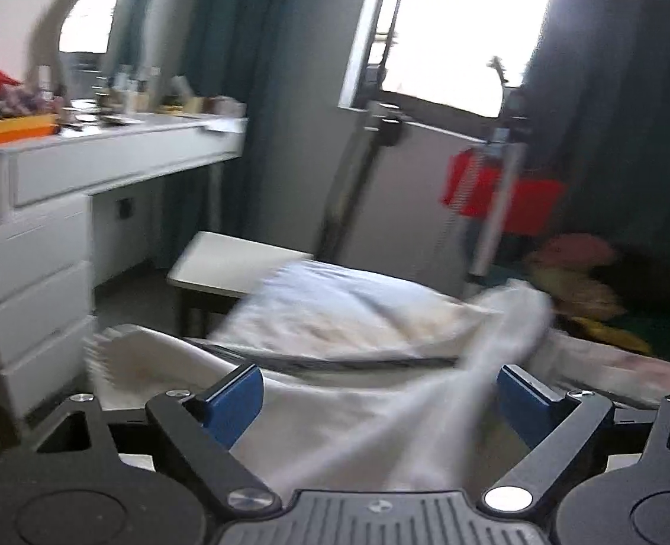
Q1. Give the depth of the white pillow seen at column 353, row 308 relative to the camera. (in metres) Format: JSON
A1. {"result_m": 0.63}

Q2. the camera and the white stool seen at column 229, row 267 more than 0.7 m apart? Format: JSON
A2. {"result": true}

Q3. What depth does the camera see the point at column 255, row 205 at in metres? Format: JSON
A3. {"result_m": 1.93}

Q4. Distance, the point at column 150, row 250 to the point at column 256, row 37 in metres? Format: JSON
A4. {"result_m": 1.07}

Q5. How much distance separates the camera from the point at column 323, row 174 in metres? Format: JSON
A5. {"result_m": 1.86}

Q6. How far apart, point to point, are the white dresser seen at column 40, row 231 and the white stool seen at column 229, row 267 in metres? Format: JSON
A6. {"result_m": 0.56}

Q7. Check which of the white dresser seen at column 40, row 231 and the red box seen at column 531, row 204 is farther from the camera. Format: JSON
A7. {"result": "red box"}

